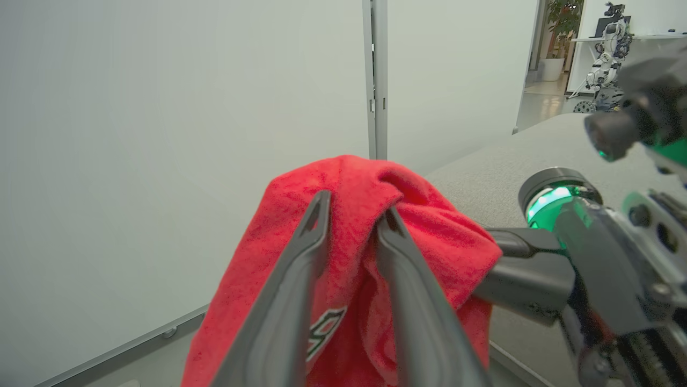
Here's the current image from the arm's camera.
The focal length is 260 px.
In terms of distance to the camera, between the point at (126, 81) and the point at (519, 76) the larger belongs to the point at (519, 76).
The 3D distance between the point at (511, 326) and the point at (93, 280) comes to 77.3cm.
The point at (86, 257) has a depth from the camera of 46.6cm.
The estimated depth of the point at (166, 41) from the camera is 43.9cm.
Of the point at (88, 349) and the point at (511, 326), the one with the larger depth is the point at (88, 349).
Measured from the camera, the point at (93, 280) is 48.3cm away.
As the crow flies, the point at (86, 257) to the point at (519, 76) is 162.0cm.
